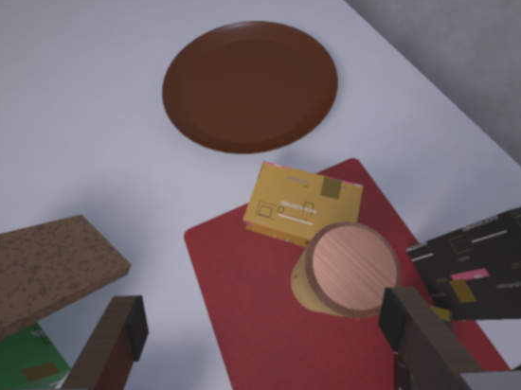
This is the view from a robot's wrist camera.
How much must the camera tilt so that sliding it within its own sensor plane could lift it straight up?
~68°
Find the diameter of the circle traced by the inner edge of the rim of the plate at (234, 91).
~24.2 cm
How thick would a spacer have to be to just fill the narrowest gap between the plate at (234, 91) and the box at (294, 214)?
~2.2 cm
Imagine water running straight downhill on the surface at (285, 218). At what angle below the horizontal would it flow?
~0°
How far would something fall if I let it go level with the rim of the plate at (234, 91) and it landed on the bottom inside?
~1.3 cm
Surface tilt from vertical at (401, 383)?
~0°
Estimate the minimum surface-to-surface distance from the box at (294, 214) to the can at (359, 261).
~0.4 cm
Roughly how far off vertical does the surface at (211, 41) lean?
~62°
